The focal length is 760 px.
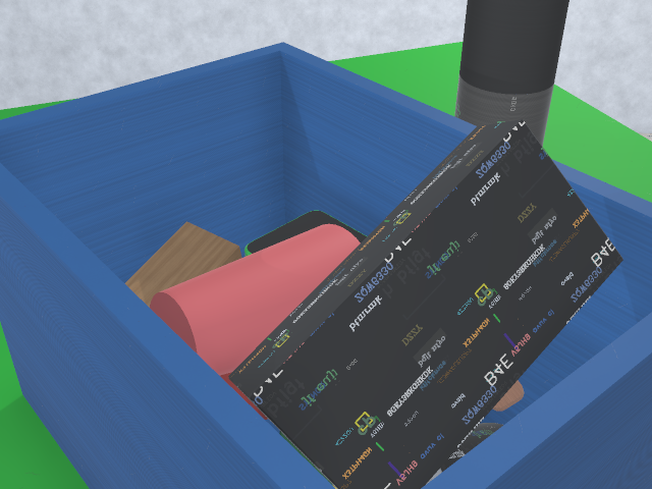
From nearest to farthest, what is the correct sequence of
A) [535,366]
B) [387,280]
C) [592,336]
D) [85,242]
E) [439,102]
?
[387,280], [592,336], [535,366], [85,242], [439,102]

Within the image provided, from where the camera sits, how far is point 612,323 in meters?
0.432

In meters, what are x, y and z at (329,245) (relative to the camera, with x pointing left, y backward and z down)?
(-0.002, -0.434, 0.000)

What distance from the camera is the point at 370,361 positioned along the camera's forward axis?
0.322 m

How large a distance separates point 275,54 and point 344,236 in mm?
206

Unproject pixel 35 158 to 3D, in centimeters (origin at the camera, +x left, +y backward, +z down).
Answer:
(18.8, -49.2, -5.6)

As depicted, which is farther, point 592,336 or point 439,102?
point 439,102

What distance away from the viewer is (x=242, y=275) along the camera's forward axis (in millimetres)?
404

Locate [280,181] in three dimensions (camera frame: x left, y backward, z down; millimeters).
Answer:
(39, -647, -53)

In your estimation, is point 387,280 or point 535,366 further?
point 535,366

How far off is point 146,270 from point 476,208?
270mm

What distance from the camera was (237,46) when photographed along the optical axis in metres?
2.818

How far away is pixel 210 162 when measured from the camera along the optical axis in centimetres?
58.8

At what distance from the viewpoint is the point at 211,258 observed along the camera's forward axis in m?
0.528

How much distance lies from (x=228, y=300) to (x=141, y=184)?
0.651ft

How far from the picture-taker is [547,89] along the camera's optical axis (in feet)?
2.265

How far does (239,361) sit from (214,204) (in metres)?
0.236

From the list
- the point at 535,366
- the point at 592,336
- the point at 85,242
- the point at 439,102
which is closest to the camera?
the point at 592,336

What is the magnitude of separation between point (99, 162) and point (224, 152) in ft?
0.343

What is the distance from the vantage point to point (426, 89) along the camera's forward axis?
1081 millimetres

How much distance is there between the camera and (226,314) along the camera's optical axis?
0.387 meters

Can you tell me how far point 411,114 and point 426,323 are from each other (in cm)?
20.6

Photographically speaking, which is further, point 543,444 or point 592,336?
point 592,336
